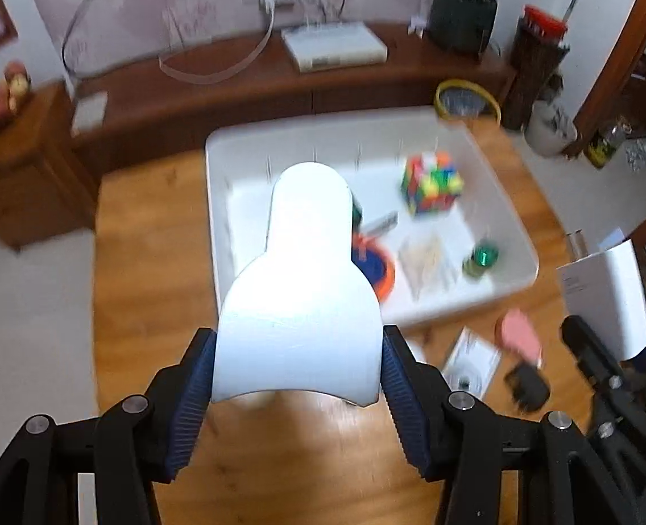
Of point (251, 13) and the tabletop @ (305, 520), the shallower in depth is the tabletop @ (305, 520).
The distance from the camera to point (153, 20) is 91.6 centimeters.
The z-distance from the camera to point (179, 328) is 34.4 centimeters.
